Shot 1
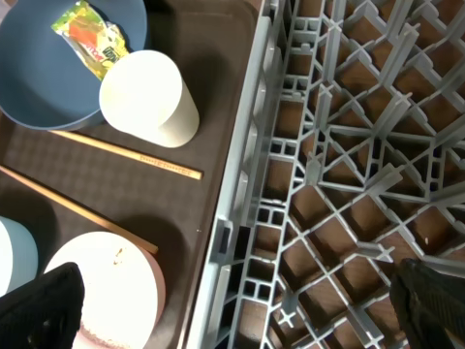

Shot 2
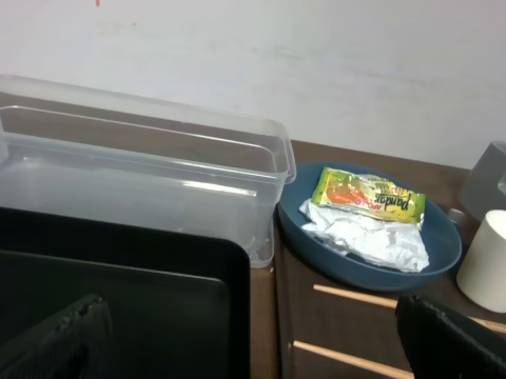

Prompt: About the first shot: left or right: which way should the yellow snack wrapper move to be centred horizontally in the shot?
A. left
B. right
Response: B

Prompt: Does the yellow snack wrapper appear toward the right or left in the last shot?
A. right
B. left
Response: A

